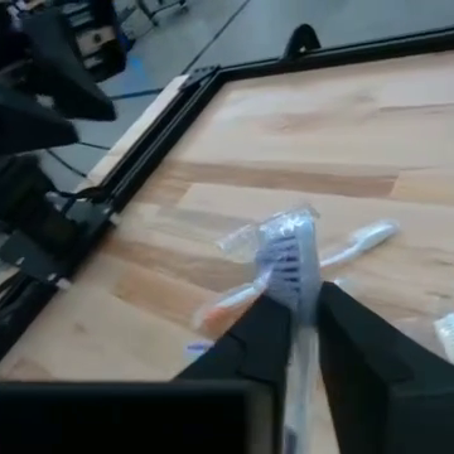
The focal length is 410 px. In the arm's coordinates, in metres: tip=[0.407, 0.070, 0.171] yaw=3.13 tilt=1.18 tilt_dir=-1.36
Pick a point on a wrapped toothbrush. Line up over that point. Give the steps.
Wrapped toothbrush: pixel (289, 257)
Where the gripper would land: (303, 299)
Gap right in the picture ≈ 0.004 m
Gap up in the picture ≈ 0.000 m
Picture right, in the arm's axes = (cos(yaw), sin(yaw)) = (cos(3.13), sin(3.13)) = (-1.000, 0.012)
Picture up, in the arm's axes = (-sin(yaw), cos(yaw)) = (-0.012, -1.000)
Move = gap right · picture right + gap up · picture up = 0.004 · (-1.000, 0.012) + 0.000 · (-0.012, -1.000) = (-0.004, 0.000) m
New position = tip + move = (0.407, 0.070) + (-0.004, 0.000) = (0.403, 0.070) m
Distance to move = √((-0.004)² + 0.000²) = 0.004 m
Already lined up (within 0.02 m)? 0.004 < 0.02, so yes
